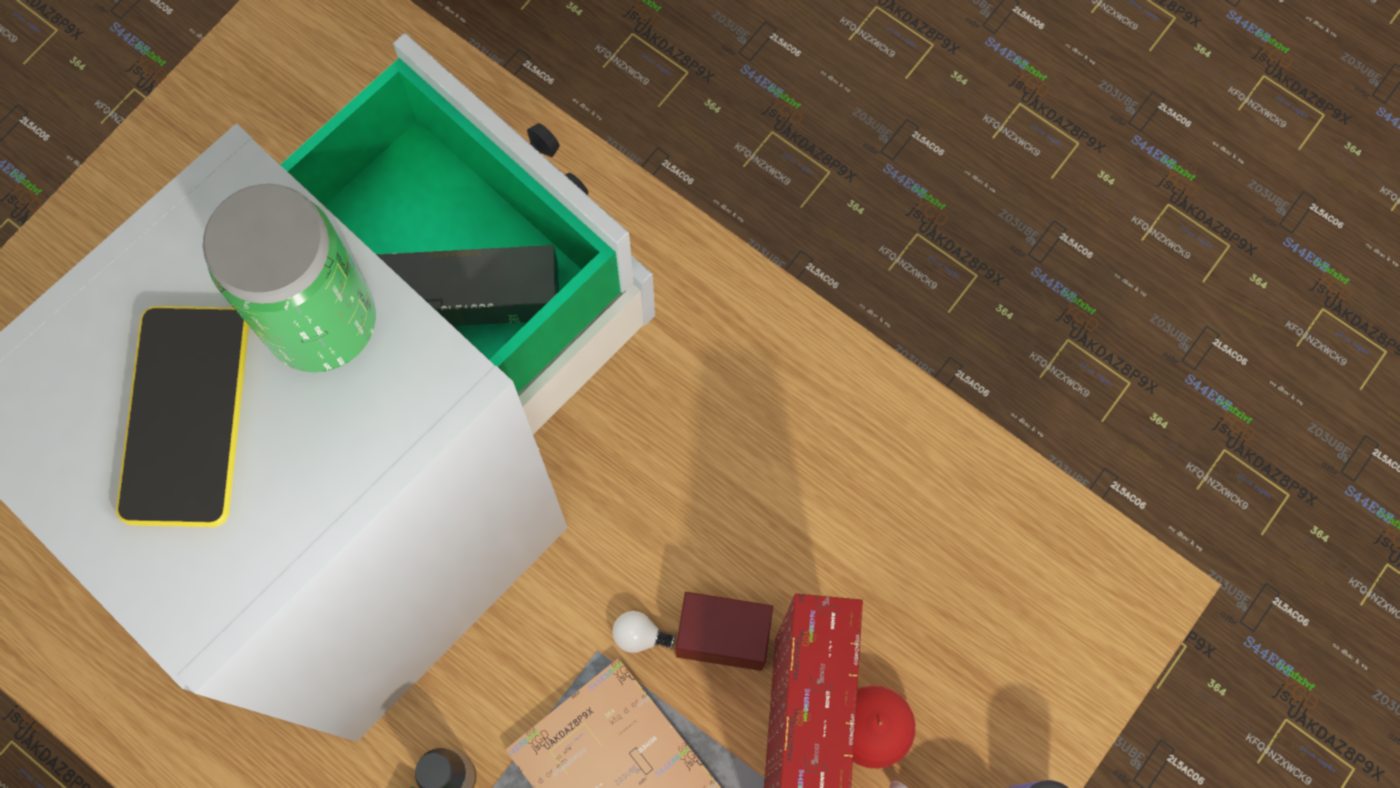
### Range to the jar seen at (289, 277)?
about 90 cm

### If you stretched a string from the jar seen at (289, 277) straight to the bulb seen at (639, 633), how long would it be?
about 65 cm

### Hey, which is nearer the camera, the bottle seen at (445, 770) or the phone seen at (183, 417)?
the phone

### How far into the scene is the bulb seen at (639, 633), counting from the camera?
about 145 cm

### What's the distance to point (710, 668) from the camera position?
about 148 cm

### From the phone seen at (183, 417), how far is the bottle seen at (445, 770)?
about 46 cm

### Can you tell how much farther the camera is from point (773, 37) than from point (911, 731)?
about 106 cm

